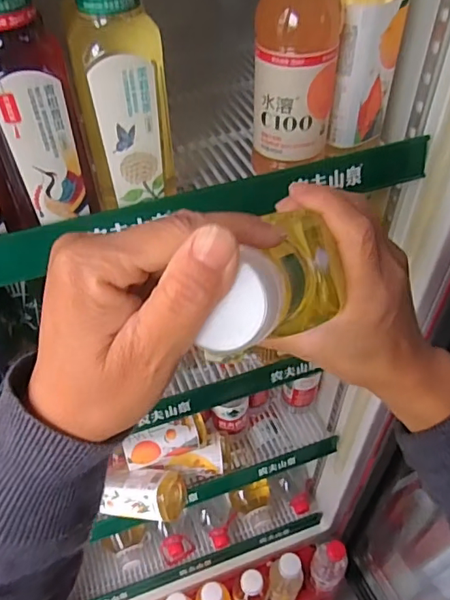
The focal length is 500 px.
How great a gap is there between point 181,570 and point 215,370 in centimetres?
56.1

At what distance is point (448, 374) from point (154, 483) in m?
0.515

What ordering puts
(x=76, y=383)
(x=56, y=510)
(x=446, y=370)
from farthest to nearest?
1. (x=446, y=370)
2. (x=56, y=510)
3. (x=76, y=383)

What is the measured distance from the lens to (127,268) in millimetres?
178

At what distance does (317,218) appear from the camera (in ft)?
0.829

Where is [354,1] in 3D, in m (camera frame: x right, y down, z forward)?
(0.094, -0.217, 0.383)

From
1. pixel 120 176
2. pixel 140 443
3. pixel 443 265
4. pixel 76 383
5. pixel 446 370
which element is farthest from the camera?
pixel 140 443

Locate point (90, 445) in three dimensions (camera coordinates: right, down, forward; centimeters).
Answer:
(-5.5, 6.0, 19.7)

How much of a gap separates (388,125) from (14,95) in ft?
1.160

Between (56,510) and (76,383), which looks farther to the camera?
(56,510)

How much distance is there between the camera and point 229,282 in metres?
0.173

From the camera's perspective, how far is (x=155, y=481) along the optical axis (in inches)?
27.91

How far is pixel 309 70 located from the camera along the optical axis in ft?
1.231

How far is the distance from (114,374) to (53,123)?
22.2cm

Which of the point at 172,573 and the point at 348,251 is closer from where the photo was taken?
the point at 348,251

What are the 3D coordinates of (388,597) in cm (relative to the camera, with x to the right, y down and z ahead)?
(33.3, 60.9, 98.5)

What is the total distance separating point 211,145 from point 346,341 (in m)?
0.296

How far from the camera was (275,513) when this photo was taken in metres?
1.055

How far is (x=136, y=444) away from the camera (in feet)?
2.352

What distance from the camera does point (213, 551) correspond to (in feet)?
3.245

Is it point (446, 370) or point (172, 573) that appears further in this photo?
point (172, 573)

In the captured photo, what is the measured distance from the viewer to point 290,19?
36.9 centimetres

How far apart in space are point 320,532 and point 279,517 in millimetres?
102
